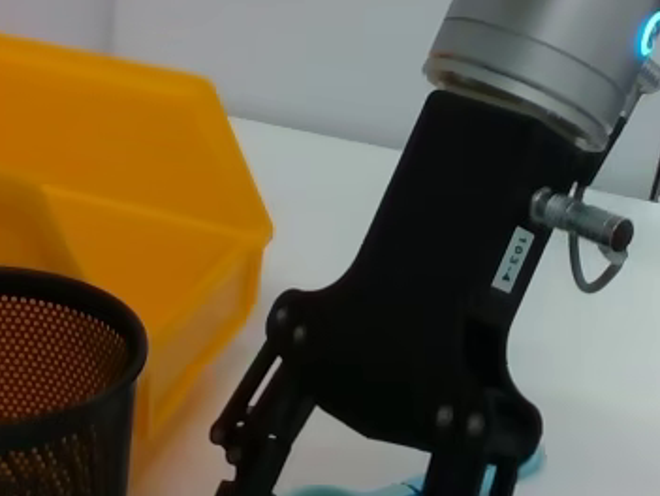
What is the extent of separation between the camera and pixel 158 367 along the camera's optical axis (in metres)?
0.398

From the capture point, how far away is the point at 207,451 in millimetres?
442

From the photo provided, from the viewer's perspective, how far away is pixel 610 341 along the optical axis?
569mm

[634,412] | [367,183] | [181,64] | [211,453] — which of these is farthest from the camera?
[181,64]

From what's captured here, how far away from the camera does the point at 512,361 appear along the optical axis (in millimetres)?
536

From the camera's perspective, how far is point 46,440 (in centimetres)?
26.9

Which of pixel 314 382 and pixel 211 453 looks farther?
pixel 211 453

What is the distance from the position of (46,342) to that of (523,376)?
256 millimetres

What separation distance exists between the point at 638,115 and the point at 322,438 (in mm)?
415

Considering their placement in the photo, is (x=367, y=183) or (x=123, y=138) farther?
(x=367, y=183)

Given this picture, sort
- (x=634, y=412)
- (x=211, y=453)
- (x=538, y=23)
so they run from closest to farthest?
(x=538, y=23) → (x=211, y=453) → (x=634, y=412)

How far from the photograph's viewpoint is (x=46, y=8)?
2.408 ft

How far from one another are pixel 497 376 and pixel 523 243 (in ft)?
0.118

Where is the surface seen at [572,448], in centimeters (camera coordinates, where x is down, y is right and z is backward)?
(8.4, 10.1, -47.5)

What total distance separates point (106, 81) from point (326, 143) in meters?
0.327

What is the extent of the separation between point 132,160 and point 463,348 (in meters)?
0.231

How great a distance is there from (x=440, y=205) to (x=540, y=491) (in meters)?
0.185

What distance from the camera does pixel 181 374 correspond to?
1.387 feet

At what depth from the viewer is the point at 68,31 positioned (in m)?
0.771

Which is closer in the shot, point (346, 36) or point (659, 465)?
point (659, 465)

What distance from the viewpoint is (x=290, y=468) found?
0.438 meters

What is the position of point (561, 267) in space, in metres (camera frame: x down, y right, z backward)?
(0.011, 0.132, -0.647)

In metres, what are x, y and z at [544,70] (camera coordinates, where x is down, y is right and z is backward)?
(-0.046, 0.055, -0.290)
